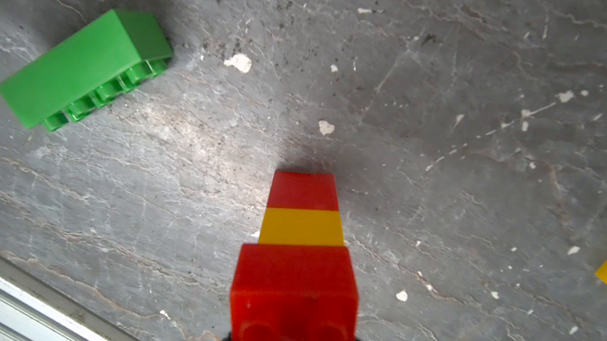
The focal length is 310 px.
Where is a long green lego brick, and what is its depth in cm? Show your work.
Location: (117, 53)
Edges: (13, 112), (159, 27)
Apparent span = √((159 - 13)² + (112 - 27)²) = 169 px
True span ≈ 6.8 cm
Depth = focal length × true span / apparent span = 310 × 6.8 / 169 = 12.5 cm
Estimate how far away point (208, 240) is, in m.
0.186
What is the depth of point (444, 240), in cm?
17.8
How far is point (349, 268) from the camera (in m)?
0.082
